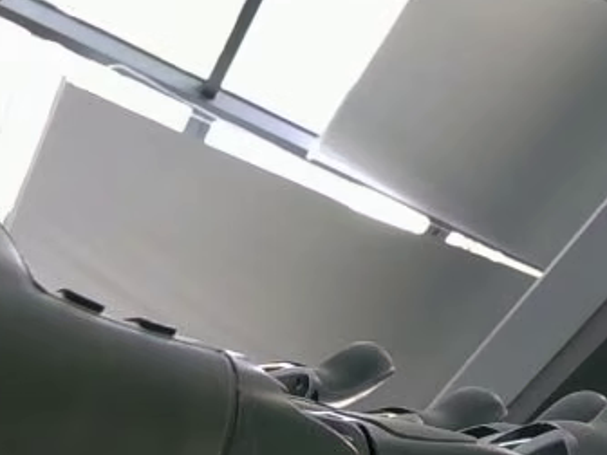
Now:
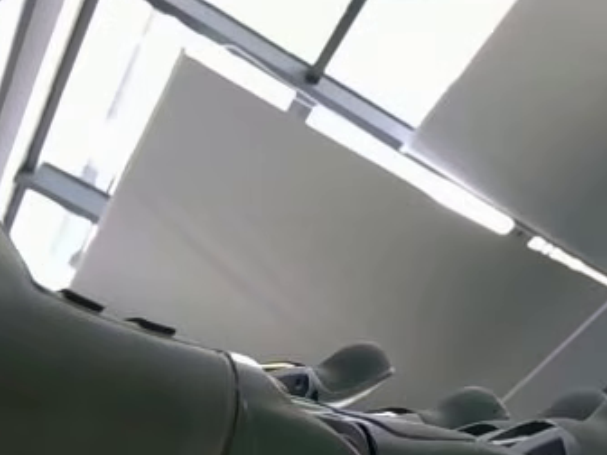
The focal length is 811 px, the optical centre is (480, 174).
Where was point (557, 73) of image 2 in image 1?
[457, 67]
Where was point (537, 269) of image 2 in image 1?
[457, 265]
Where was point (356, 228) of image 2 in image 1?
[269, 241]
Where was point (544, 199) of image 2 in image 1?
[458, 195]
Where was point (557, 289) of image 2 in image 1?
[478, 282]
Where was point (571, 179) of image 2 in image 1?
[481, 172]
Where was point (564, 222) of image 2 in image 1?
[480, 216]
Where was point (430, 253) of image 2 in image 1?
[347, 259]
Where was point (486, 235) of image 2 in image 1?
[402, 236]
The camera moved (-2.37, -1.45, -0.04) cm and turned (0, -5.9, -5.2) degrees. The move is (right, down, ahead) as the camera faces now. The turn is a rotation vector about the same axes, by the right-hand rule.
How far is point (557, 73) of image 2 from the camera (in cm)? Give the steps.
In image 1: (457, 67)
Lens distortion: small
With the camera's turn undone = (457, 67) rotated by (0, 5.9, 5.2) degrees = (550, 69)
Parallax in x = 550 - 557 = -7 px, too small to triangulate
Depth ≈ 310.9 cm
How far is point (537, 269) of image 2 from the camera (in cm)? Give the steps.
In image 1: (457, 265)
Lens distortion: small
With the camera's turn undone = (457, 265) rotated by (0, 5.9, 5.2) degrees = (532, 267)
Parallax in x = 532 - 537 = -5 px, too small to triangulate
Depth ≈ 363.4 cm
